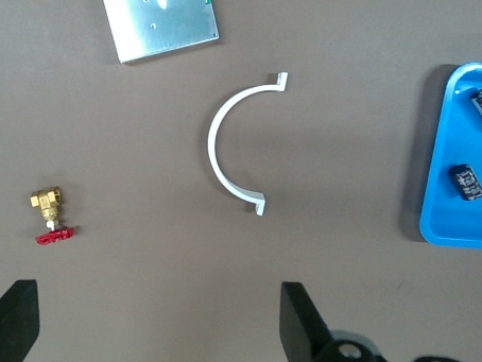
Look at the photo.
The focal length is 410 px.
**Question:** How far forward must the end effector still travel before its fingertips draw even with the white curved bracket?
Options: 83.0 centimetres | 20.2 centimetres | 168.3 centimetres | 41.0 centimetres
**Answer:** 41.0 centimetres

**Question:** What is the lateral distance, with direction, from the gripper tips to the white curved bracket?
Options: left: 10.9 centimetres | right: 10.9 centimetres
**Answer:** right: 10.9 centimetres

